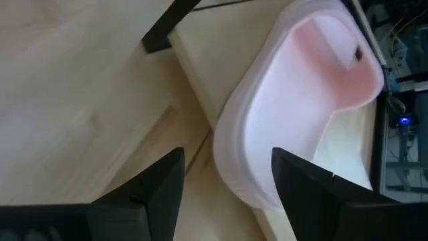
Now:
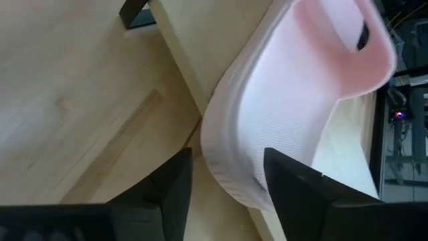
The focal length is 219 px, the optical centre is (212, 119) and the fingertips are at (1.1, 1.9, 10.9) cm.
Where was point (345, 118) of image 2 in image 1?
[344, 127]
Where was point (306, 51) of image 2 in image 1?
[304, 70]
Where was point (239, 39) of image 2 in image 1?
[244, 61]
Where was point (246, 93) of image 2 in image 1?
[252, 109]
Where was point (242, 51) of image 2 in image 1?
[247, 72]
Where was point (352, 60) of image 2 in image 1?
[345, 76]
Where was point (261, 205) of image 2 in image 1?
[263, 205]
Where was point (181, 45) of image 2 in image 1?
[196, 70]
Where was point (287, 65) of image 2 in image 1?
[287, 84]
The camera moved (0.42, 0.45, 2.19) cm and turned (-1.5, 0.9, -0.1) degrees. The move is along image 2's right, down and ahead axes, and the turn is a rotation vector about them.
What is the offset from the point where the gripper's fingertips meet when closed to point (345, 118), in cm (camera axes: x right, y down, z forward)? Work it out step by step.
In image 1: (344, 127)
Lens distortion: small
With the camera's turn undone = (344, 127) rotated by (1.5, -0.9, 0.1) degrees = (339, 121)
Shift in x = 339 - 345 = -6 px, too small to triangulate
Depth ~ 26.3 cm
Right of the camera = (x - centre x) * depth / focal length = (345 - 212) * 26.3 / 219 = 16.0 cm
Down from the camera = (y - centre y) * depth / focal length = (118 - 119) * 26.3 / 219 = -0.1 cm
Offset = (right, down, depth) - fingertips = (16.0, -0.1, 26.3) - (1.1, 1.9, 10.9) = (14.9, -2.0, 15.4) cm
Would closing now pinch that exact spot? no
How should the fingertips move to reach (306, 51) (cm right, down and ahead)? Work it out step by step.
In image 1: (304, 70)
Lens distortion: small, but the parallax is too slight for a reliable depth
Depth ~ 17.1 cm
Right of the camera = (x - centre x) * depth / focal length = (306 - 212) * 17.1 / 219 = 7.3 cm
Down from the camera = (y - centre y) * depth / focal length = (51 - 119) * 17.1 / 219 = -5.3 cm
Offset = (right, down, depth) - fingertips = (7.3, -5.3, 17.1) - (1.1, 1.9, 10.9) = (6.2, -7.2, 6.2) cm
Would closing now pinch that exact spot? no
